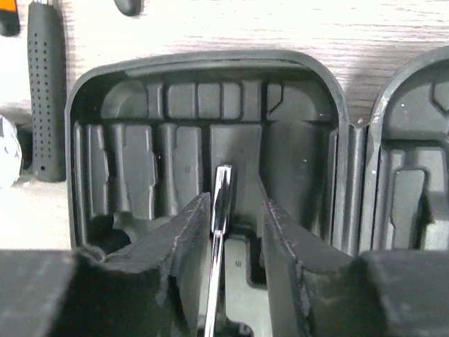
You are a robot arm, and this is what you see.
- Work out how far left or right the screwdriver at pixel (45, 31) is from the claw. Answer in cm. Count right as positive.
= -11.1
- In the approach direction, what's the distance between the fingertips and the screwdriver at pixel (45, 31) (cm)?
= 9.0
